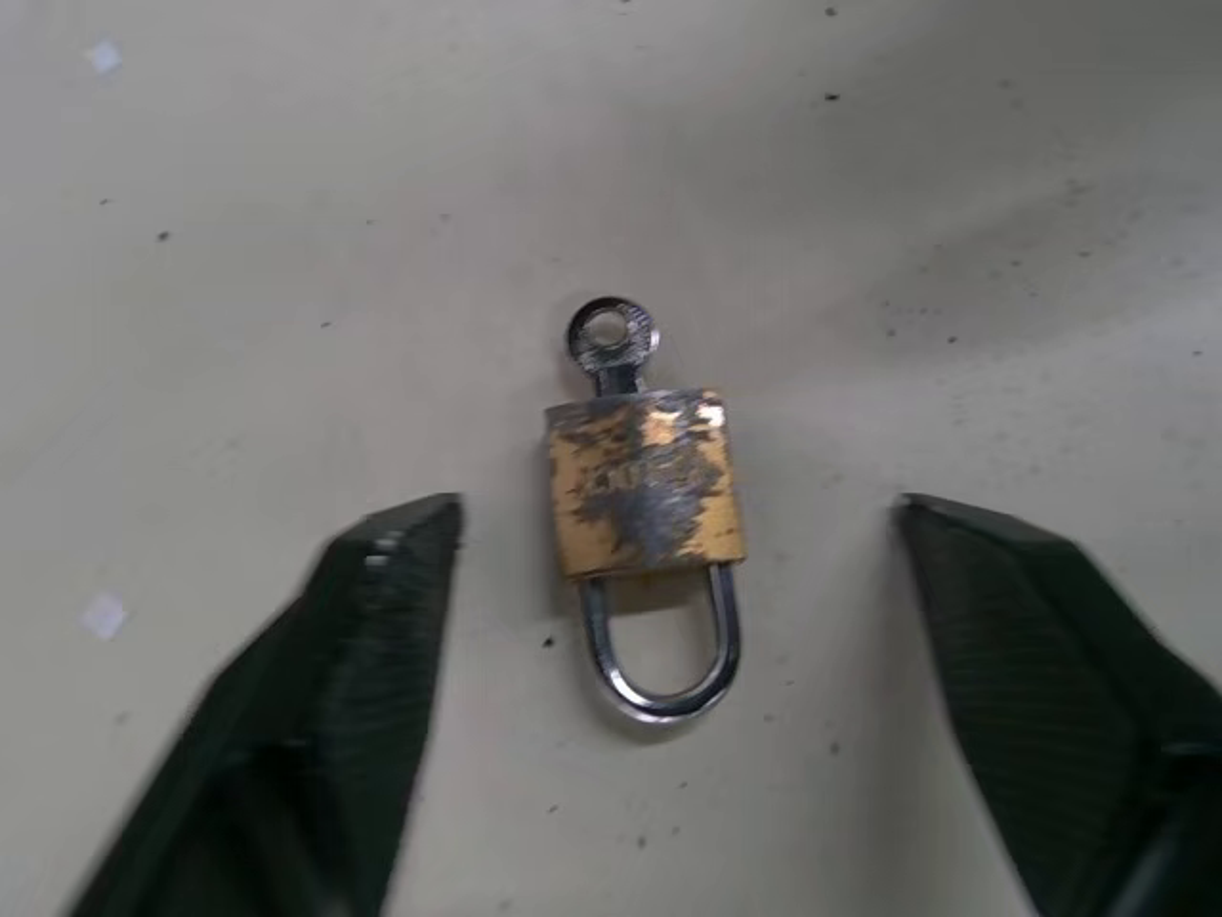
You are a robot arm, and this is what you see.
**I'm about to grab the brass padlock. How wide is it? I need it in mm. Roughly is fine. Format: JSON**
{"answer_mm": 23}

**In the real world, how long is the brass padlock? I need it in mm. Roughly is fine. Format: JSON**
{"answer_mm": 58}

